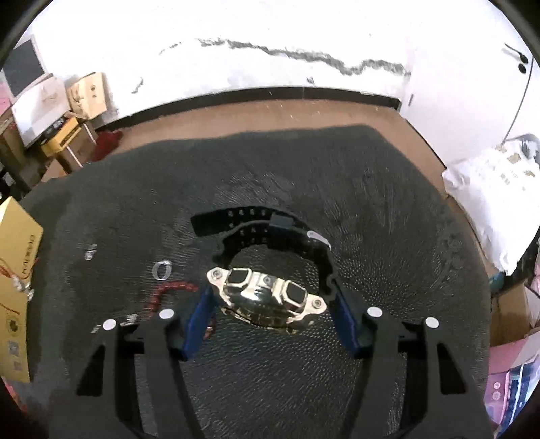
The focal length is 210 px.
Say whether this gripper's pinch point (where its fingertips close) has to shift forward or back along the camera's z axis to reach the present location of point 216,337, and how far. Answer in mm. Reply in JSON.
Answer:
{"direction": "forward", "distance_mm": 21}

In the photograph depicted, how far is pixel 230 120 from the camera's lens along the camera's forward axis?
3.767 feet

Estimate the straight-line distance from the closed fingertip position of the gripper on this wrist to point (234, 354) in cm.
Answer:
7.9

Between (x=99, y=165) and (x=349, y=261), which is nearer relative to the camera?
(x=349, y=261)

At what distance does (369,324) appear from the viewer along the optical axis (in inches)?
2.74

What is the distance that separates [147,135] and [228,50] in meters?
0.768

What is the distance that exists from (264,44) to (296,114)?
52.7 cm

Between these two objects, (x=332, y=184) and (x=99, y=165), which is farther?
(x=99, y=165)

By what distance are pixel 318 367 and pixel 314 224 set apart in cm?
13.7

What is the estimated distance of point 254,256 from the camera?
0.191m

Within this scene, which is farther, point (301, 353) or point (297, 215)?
point (297, 215)

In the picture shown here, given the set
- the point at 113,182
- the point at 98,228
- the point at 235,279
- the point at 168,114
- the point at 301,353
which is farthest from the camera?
the point at 168,114

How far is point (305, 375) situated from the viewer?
13.1 cm

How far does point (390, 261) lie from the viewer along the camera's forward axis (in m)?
0.183

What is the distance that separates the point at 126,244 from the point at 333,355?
240 mm

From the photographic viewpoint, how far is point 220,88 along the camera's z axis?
1.170 m

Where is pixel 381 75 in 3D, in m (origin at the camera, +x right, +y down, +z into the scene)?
(0.812, -1.076, 1.074)

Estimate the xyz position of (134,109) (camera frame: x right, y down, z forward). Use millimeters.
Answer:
(-1032, -847, 1148)

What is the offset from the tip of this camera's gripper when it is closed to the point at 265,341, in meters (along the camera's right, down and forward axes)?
(-0.006, 0.061, 0.019)

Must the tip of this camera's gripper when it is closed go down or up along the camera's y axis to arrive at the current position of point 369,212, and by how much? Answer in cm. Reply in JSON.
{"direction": "up", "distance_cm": 4.7}

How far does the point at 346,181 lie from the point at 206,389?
26.7 centimetres

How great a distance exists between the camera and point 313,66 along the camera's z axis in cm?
107.5

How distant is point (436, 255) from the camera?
0.182 meters

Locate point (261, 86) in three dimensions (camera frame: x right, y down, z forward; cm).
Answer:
(-6.9, -91.6, 118.8)

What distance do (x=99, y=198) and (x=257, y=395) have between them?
13.10 inches

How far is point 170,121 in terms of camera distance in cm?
120.3

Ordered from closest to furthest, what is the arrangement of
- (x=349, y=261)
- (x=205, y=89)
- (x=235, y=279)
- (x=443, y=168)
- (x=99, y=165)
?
(x=235, y=279) < (x=349, y=261) < (x=99, y=165) < (x=443, y=168) < (x=205, y=89)
